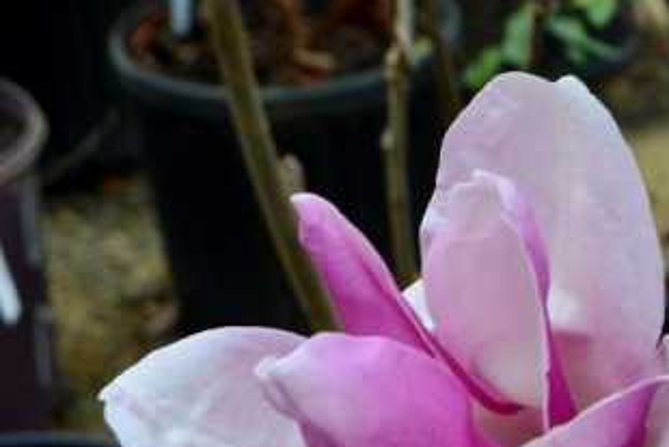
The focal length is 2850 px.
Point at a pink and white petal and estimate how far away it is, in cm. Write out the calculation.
Pixel: (575, 221)
Opposite edges: (510, 74), (644, 376)
Size in the image = √((644 - 510)² + (376 - 74)²) = 330 px
Real size ≈ 8.6 cm
Distance = focal length · real size / size in the image = 2850 · 8.6 / 330 = 74.3 cm
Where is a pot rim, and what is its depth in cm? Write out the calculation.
Pixel: (272, 98)
Opposite edges: (113, 68), (424, 76)
Size in the image = √((424 - 113)² + (76 - 68)²) = 311 px
Real size ≈ 21.7 cm
Distance = focal length · real size / size in the image = 2850 · 21.7 / 311 = 198.9 cm
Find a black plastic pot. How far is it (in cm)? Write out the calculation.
Pixel: (223, 184)
Opposite edges: (158, 206), (439, 119)
Size in the image = √((439 - 158)² + (206 - 119)²) = 294 px
Real size ≈ 21.1 cm
Distance = focal length · real size / size in the image = 2850 · 21.1 / 294 = 204.5 cm
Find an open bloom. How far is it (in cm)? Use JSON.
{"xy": [454, 404], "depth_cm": 71.9}
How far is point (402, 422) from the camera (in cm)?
71.5
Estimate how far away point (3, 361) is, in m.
1.917
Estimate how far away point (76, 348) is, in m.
2.154
